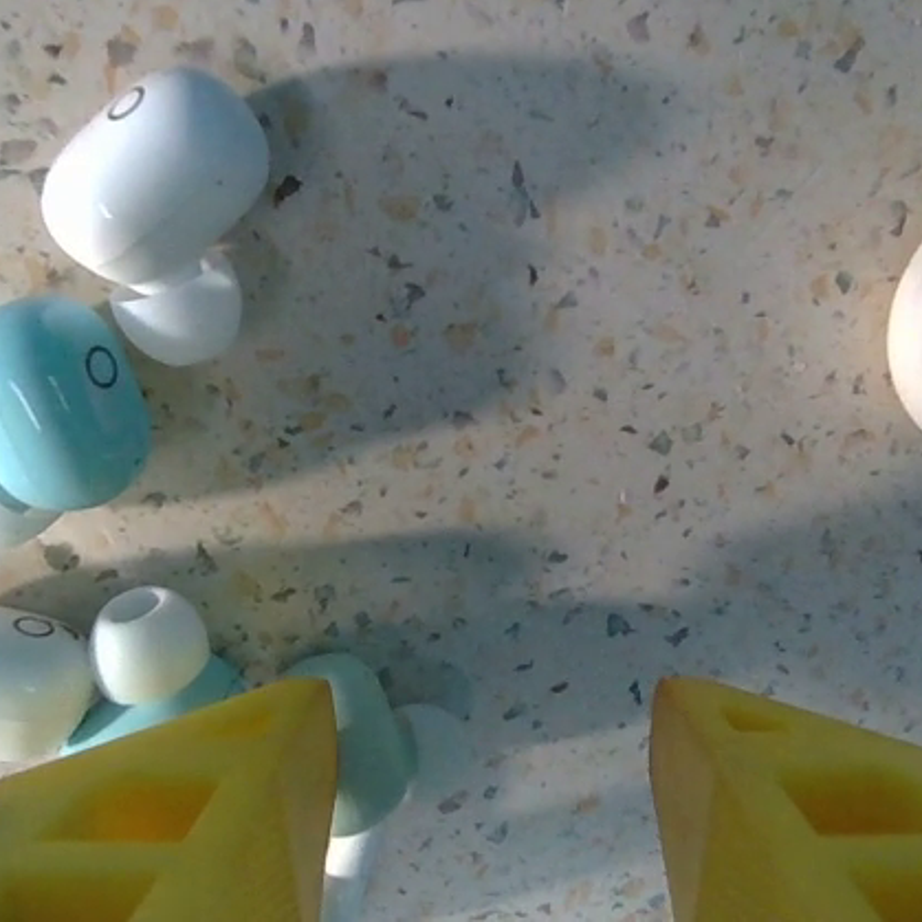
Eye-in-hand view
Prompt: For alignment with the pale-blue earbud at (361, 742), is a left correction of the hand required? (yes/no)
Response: Yes.

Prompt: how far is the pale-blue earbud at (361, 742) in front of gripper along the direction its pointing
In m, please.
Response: 0.006 metres.

